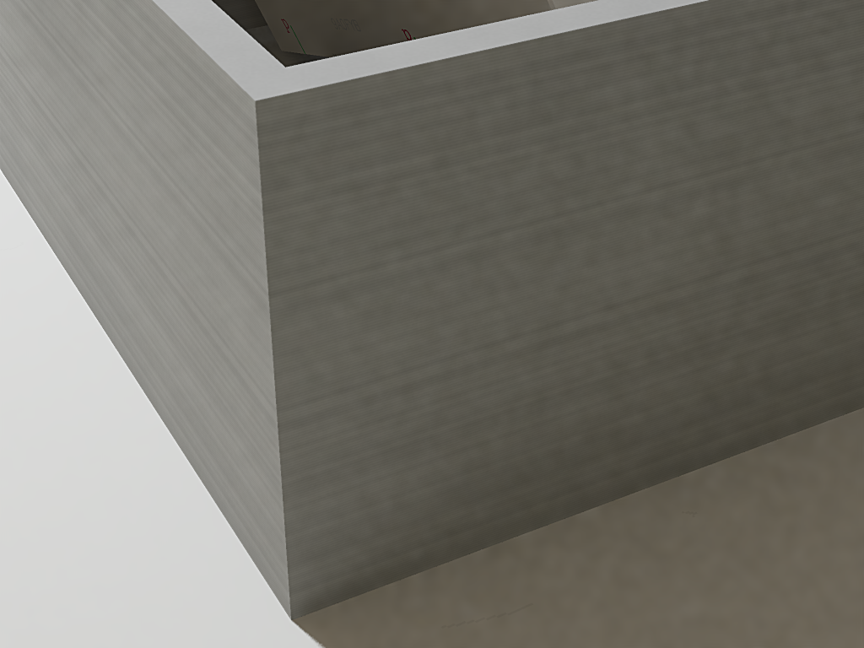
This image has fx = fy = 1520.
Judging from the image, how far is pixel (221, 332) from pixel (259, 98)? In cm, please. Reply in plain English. Just about 6.9 cm.
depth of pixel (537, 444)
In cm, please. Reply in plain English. The depth is 33.0 cm.
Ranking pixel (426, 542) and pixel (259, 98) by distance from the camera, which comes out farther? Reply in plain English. That would be pixel (426, 542).
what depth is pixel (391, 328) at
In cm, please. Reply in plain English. Approximately 29.3 cm.
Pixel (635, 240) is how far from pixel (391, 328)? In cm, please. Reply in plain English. They're about 5.7 cm apart.
